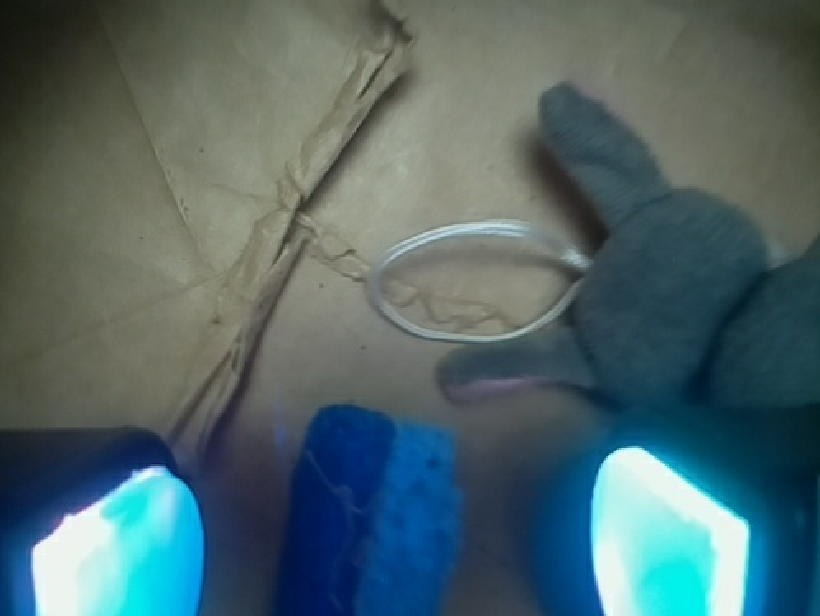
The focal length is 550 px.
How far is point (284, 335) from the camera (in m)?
0.104
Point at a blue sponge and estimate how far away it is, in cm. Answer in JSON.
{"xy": [364, 529], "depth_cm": 8.0}
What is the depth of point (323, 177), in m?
0.103
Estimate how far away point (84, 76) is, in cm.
10.3
